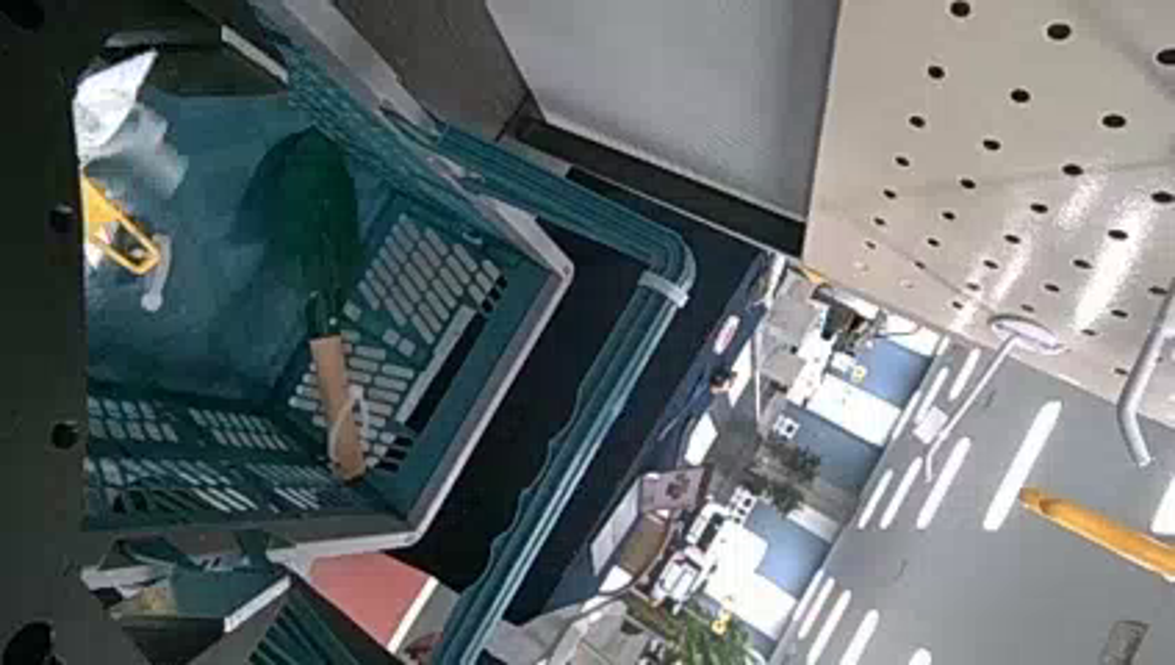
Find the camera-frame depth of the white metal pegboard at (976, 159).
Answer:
approximately 24.6 centimeters
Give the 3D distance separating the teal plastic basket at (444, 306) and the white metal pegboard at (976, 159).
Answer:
approximately 29.8 centimeters
